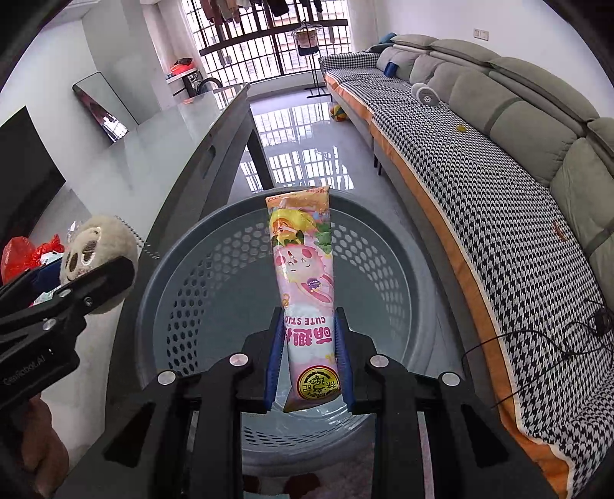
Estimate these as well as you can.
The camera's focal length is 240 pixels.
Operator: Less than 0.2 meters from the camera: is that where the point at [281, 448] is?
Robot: Yes
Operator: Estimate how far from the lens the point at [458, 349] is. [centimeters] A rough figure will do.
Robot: 67 centimeters or so.
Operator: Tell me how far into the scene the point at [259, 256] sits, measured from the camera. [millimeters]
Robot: Roughly 302 millimeters from the viewpoint.
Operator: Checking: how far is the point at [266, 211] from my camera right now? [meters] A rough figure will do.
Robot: Its depth is about 0.26 meters.
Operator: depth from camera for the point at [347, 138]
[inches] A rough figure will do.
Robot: 66 inches.
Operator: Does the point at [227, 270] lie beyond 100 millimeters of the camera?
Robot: Yes
